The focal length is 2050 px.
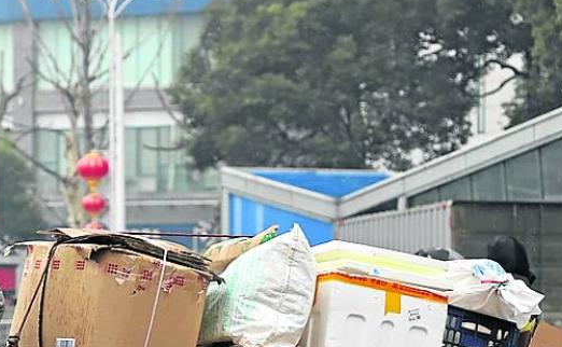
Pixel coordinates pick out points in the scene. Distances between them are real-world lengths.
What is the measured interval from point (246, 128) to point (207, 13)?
26.8 feet

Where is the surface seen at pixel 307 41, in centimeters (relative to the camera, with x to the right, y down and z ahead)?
(64, -323, 5026)

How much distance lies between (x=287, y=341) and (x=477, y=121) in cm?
6187

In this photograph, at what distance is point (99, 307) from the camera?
794 cm

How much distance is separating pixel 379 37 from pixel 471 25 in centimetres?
325

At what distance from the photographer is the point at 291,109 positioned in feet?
167

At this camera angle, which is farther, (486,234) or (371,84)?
(371,84)

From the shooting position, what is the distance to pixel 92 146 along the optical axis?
1942 inches

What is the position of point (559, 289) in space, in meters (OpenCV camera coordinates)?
(3.97, 1.65, 29.41)

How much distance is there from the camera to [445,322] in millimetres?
8336

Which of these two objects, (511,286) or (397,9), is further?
(397,9)

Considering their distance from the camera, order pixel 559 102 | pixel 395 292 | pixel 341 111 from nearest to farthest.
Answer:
pixel 395 292 < pixel 559 102 < pixel 341 111

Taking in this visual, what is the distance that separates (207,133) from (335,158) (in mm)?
3968

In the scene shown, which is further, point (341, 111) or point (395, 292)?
point (341, 111)

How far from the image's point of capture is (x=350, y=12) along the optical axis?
49.3 metres

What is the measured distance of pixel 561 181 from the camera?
1426 inches

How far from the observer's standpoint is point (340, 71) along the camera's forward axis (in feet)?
161

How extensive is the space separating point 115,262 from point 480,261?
1.58m

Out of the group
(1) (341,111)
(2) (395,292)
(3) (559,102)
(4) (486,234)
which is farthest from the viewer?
(1) (341,111)

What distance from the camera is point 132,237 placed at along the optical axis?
26.5ft

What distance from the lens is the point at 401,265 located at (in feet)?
27.9

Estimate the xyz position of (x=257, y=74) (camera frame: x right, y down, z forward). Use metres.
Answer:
(-0.58, -2.48, 51.56)

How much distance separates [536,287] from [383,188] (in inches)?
521
